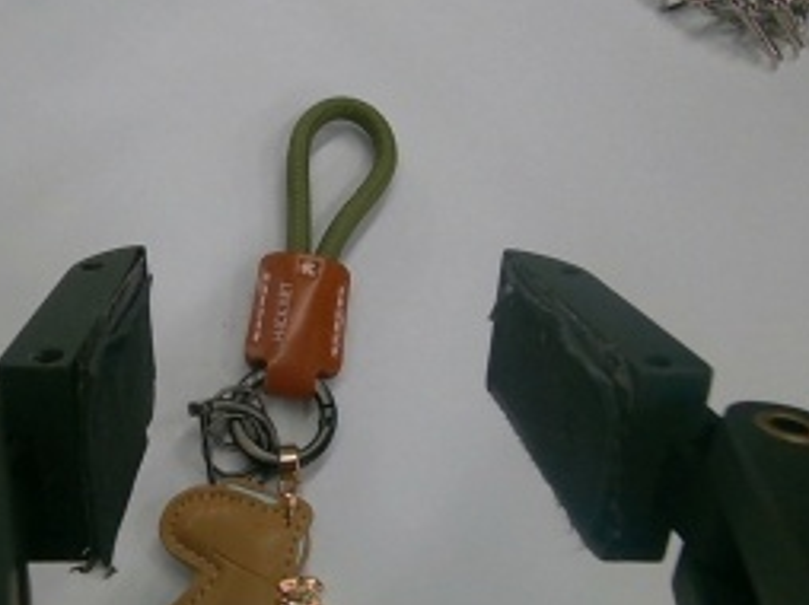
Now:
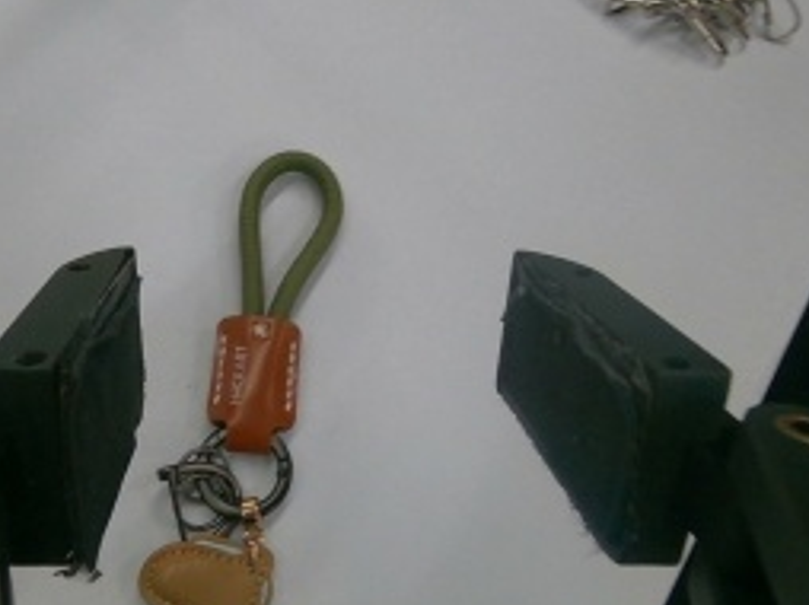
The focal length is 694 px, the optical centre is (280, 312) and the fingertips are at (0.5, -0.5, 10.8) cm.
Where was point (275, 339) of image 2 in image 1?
[323, 278]
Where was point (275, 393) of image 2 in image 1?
[321, 335]
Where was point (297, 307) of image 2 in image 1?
[347, 250]
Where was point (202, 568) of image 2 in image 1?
[232, 516]
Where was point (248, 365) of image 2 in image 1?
[294, 303]
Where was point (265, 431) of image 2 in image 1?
[309, 374]
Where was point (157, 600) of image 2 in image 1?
[179, 548]
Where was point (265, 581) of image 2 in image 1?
[302, 536]
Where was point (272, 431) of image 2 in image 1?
[316, 375]
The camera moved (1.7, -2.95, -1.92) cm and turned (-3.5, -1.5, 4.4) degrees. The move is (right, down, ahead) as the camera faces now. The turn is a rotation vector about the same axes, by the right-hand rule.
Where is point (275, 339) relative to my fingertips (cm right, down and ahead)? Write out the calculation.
Same point in image 1: (323, 278)
Lens distortion: small
Corrected for the turn = (323, 278) rotated by (3.5, 1.5, -4.4) degrees = (337, 231)
Shift in y = 231 − 339 = -108 px
Pixels from centre = 231 − 312 = -81 px
Depth = (focal length × move down − pixels from centre × move ahead) / shift = (694 × (-2.95) − (-81) × (-1.92)) / (-108) = (-2047.3 − 155.52) / (-108) = -2202.82 / (-108) = 20.4 cm
Right of the camera = (x − centre x) × depth / focal length = (275 − 280) × 20.4 / 694 = -0.1 cm
Down from the camera = (y − centre y) × depth / focal length = (339 − 312) × 20.4 / 694 = 0.8 cm
Offset = (right, down, depth) − fingertips = (-0.1, 0.8, 20.4) − (0.5, -0.5, 10.8) = (-0.6, 1.3, 9.6) cm
Is that point where the fingertips would close? no
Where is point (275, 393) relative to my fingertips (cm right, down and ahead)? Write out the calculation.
Same point in image 1: (321, 335)
Lens distortion: small
Corrected for the turn = (321, 335) rotated by (3.5, 1.5, -4.4) degrees = (339, 289)
Shift in y = 289 − 393 = -104 px
Pixels from centre = 289 − 312 = -23 px
Depth = (focal length × move down − pixels from centre × move ahead) / shift = (694 × (-2.95) − (-23) × (-1.92)) / (-104) = (-2047.3 − 44.16) / (-104) = -2091.46 / (-104) = 20.1 cm
Right of the camera = (x − centre x) × depth / focal length = (275 − 280) × 20.1 / 694 = -0.1 cm
Down from the camera = (y − centre y) × depth / focal length = (393 − 312) × 20.1 / 694 = 2.3 cm
Offset = (right, down, depth) − fingertips = (-0.1, 2.3, 20.1) − (0.5, -0.5, 10.8) = (-0.6, 2.8, 9.3) cm
Is that point where the fingertips would close? no
